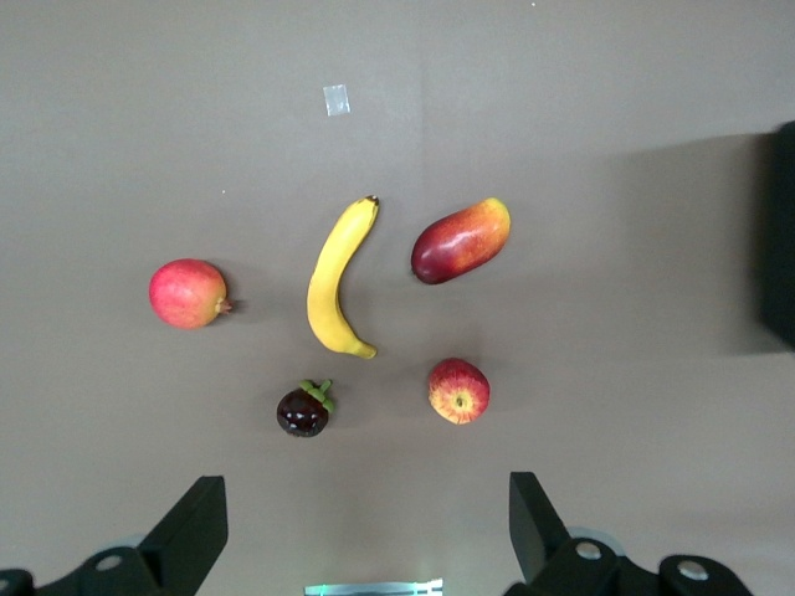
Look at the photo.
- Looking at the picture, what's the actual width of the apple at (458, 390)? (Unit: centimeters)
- About 7.5 cm, judging by the image.
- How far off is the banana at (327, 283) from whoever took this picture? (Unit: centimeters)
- 53.9 cm or so.
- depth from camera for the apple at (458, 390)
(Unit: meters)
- That's 0.540 m.
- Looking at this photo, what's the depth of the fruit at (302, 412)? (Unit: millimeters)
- It's 556 mm away.
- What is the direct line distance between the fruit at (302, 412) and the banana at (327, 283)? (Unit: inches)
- That's roughly 6.0 in.
